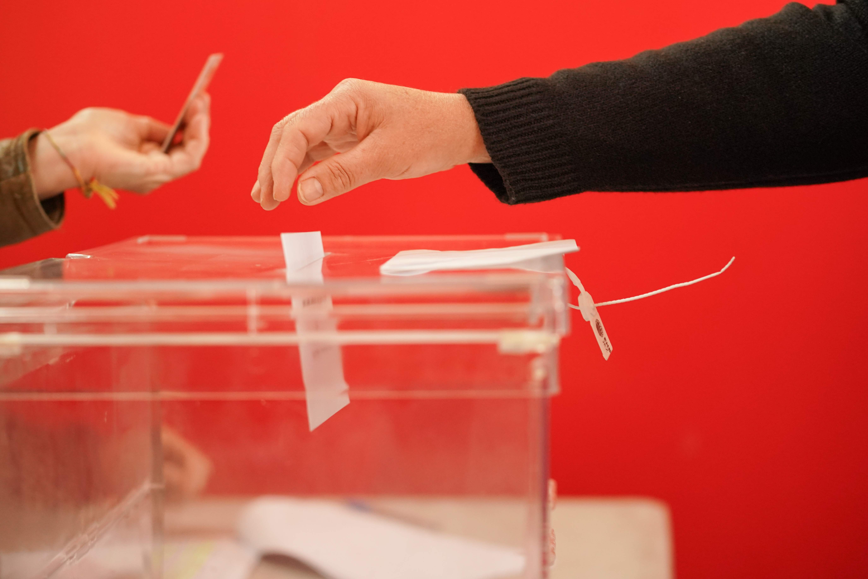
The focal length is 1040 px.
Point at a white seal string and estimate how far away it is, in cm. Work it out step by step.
Position in the image: (595, 317)
Edge pixels: (583, 317), (734, 259)
Size in the image = √((734 - 583)² + (317 - 259)²) = 162 px
Real size ≈ 11.2 cm
Distance = focal length · real size / size in the image = 1040 · 11.2 / 162 = 71.9 cm
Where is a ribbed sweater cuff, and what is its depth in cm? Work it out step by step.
Position in the image: (522, 141)
Edge pixels: (503, 84), (542, 200)
Size in the image = √((542 - 503)² + (200 - 84)²) = 122 px
Real size ≈ 9.5 cm
Distance = focal length · real size / size in the image = 1040 · 9.5 / 122 = 81.0 cm
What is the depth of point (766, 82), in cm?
81.5
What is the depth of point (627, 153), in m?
0.818
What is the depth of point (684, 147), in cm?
82.6
